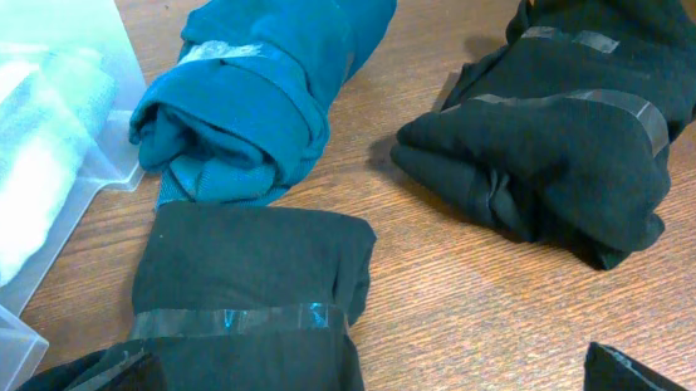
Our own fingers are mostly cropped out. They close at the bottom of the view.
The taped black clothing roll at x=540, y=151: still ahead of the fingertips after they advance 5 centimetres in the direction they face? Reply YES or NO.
YES
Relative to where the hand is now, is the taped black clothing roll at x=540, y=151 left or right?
right
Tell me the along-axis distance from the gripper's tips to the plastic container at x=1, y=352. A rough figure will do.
9 centimetres
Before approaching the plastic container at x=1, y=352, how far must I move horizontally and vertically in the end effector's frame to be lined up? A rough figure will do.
left: 18 centimetres, down: 7 centimetres
